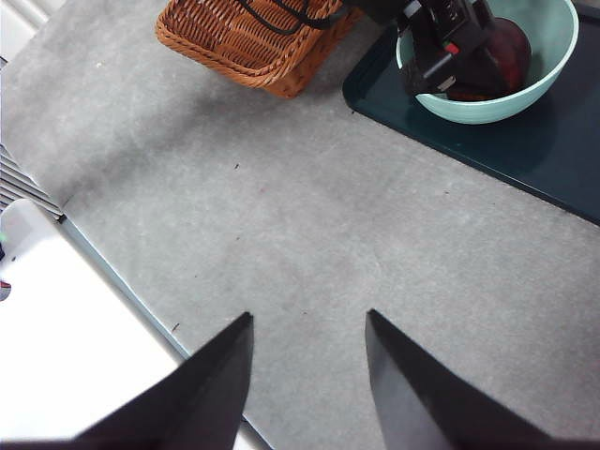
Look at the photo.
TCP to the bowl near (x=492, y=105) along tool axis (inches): 7
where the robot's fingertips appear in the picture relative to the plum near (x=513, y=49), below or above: below
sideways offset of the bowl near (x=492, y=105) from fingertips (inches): 5 to the right
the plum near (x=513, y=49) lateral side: right
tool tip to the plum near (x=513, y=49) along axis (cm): 21
